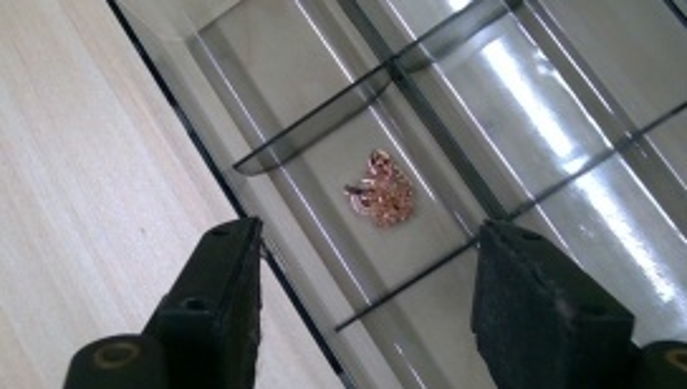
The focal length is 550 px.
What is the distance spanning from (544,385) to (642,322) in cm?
11.8

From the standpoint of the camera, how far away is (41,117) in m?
0.21

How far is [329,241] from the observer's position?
18.9 centimetres

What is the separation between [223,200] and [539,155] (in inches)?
4.29

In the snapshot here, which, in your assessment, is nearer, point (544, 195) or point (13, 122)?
point (544, 195)

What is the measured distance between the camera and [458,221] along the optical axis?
0.18 meters

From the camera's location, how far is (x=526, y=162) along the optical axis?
0.605ft

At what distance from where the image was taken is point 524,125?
7.32 inches

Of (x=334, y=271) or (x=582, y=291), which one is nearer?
(x=582, y=291)

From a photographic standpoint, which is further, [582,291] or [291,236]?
[291,236]

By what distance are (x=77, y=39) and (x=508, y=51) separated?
0.533 ft

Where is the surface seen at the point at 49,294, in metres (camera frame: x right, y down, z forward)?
(-0.111, 0.038, 0.200)

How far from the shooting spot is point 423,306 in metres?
0.18

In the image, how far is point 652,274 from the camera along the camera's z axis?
0.17 m

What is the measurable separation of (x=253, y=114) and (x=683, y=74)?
5.59 inches

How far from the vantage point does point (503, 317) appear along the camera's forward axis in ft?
0.30

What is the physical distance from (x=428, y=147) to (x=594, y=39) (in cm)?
6.4

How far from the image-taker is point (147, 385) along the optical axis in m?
0.06

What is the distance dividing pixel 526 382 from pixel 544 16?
14.4 centimetres

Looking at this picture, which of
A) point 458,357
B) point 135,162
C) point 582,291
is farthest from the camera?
point 135,162

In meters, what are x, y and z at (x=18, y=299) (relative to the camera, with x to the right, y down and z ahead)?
(-0.124, 0.040, 0.201)

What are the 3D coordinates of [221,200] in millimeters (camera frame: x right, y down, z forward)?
(-44, 2, 197)

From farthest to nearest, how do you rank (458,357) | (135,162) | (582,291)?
(135,162) > (458,357) > (582,291)
